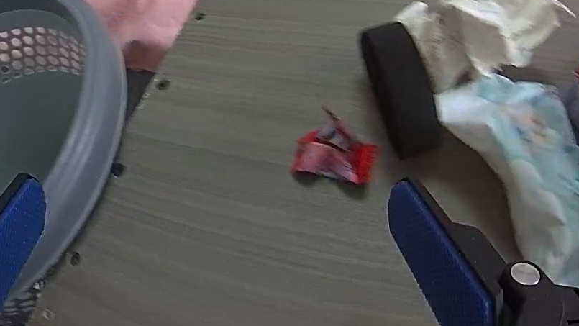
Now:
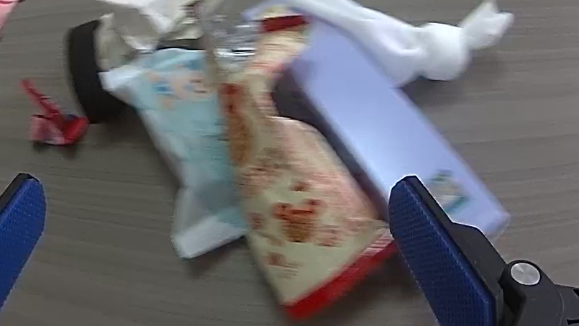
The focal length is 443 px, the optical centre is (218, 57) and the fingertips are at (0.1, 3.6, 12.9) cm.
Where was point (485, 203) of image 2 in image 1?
out of view
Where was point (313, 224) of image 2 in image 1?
out of view
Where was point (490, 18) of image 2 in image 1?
out of view
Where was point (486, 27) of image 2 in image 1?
out of view
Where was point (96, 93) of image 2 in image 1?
[425, 123]
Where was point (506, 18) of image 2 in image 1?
out of view
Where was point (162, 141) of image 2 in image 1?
[536, 199]
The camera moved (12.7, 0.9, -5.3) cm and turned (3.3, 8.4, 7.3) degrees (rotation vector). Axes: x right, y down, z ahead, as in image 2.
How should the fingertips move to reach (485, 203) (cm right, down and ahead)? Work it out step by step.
In image 1: out of view, so can't triangulate
Depth by eye ≈ 12.6 cm
Right of the camera ≈ 9.2 cm
Down from the camera ≈ 5.0 cm
From the fingertips = (right, down, depth) - fingertips = (9.2, 5.0, 12.6) - (0.1, 3.6, 12.9) = (9.1, 1.4, -0.3) cm
Would closing now pinch that exact spot? no
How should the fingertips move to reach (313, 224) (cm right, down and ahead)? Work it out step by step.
In image 1: out of view, so can't triangulate
Depth by eye ≈ 14.1 cm
Right of the camera ≈ 3.2 cm
Down from the camera ≈ 5.7 cm
From the fingertips = (right, down, depth) - fingertips = (3.2, 5.7, 14.1) - (0.1, 3.6, 12.9) = (3.1, 2.1, 1.2) cm
Would closing now pinch that exact spot? no
